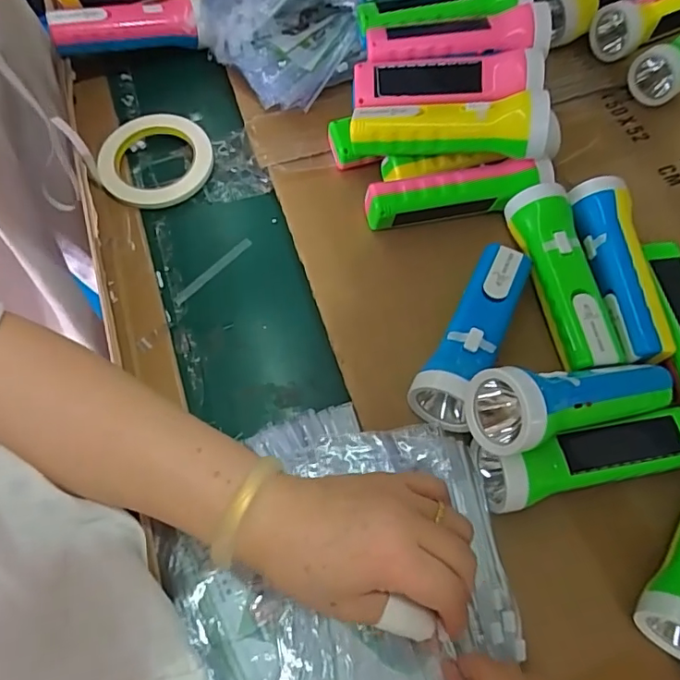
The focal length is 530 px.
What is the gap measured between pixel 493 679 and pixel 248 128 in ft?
1.630

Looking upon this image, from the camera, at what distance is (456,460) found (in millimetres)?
341

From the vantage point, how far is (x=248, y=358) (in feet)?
1.473

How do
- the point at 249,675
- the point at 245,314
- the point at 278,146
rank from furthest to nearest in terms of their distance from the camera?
the point at 278,146 → the point at 245,314 → the point at 249,675

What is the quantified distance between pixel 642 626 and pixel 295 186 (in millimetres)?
440

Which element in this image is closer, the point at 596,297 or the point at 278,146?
the point at 596,297

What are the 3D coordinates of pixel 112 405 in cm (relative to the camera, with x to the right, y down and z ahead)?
(-12.6, 3.6, 29.1)

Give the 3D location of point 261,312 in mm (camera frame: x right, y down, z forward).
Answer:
(-69, -24, 463)

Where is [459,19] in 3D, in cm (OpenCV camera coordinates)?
(10.9, -29.3, 48.2)

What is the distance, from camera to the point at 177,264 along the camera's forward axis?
0.497 metres

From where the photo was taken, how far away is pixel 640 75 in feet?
1.740

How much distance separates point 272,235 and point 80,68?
0.312 m

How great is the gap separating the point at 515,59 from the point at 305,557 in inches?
16.84

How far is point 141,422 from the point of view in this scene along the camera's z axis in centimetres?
29.4

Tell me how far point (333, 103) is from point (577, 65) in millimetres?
266

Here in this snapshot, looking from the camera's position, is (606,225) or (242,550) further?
(606,225)

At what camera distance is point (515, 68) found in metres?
0.446

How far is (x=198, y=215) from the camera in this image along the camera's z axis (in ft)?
1.689

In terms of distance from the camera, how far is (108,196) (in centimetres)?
51.0

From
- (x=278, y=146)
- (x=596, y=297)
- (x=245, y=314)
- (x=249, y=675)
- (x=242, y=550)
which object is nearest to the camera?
(x=242, y=550)

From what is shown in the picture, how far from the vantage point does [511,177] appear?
1.492 feet

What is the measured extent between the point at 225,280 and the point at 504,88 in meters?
0.293

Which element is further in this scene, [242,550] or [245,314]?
[245,314]
